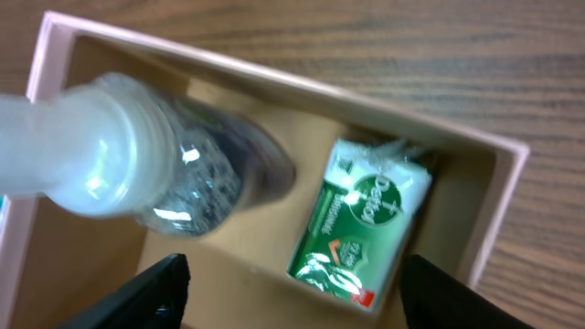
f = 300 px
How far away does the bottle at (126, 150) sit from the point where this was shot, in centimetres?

Maybe 8.5 cm.

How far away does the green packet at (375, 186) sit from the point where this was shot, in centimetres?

Maybe 16.1 cm.

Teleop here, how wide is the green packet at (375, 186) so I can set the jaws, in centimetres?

About 5.1 cm, judging by the image.

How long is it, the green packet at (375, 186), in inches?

It's 3.6 in long.

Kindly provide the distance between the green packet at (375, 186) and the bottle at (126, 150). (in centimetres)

Best guess: 12.2 cm.

